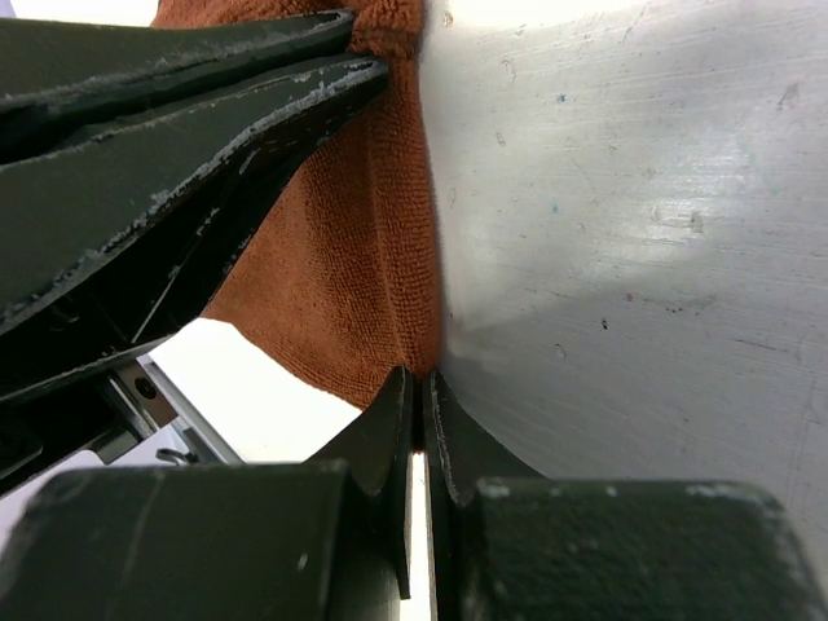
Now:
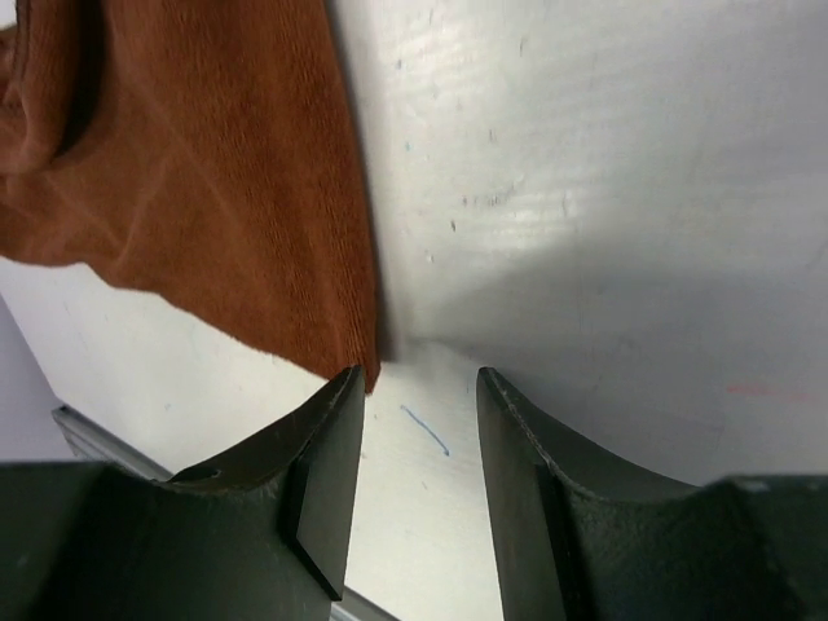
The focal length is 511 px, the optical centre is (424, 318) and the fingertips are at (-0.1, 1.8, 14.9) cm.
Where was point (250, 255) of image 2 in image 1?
[308, 284]
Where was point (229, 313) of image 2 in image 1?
[292, 346]
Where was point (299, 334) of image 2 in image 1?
[362, 371]
